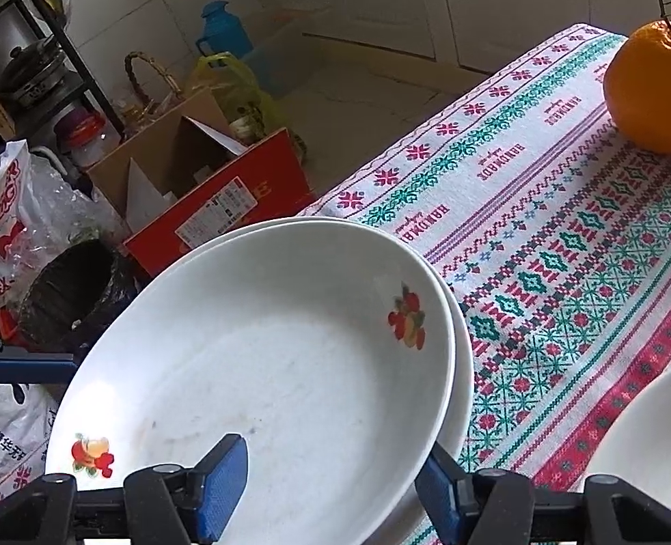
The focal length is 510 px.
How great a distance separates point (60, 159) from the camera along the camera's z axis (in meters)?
1.274

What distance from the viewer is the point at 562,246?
0.242m

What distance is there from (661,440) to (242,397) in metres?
0.165

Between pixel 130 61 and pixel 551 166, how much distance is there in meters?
1.471

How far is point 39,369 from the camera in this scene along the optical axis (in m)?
0.210

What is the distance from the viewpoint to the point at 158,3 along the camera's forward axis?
56.98 inches

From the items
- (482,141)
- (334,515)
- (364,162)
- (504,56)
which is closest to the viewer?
(334,515)

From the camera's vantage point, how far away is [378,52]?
1.432 meters

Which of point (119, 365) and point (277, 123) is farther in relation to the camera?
point (277, 123)

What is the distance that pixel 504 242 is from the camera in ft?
0.832

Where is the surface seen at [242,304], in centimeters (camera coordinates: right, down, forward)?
(-4.1, 1.4, 22.2)

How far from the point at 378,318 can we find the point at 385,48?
1.402m

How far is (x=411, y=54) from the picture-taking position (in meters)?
1.348

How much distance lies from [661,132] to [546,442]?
0.191 metres

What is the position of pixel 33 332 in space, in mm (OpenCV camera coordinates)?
(-583, 101, 854)

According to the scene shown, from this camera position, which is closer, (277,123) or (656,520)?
(656,520)

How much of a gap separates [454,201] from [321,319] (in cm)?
11.9

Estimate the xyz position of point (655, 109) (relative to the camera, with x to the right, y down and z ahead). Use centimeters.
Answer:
(17.8, -9.7, 23.5)

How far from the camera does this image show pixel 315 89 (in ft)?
5.153

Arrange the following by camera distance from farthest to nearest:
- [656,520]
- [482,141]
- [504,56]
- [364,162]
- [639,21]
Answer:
[364,162], [504,56], [639,21], [482,141], [656,520]

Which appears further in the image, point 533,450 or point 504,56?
point 504,56

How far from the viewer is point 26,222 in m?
0.990

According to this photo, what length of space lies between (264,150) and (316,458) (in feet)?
2.169
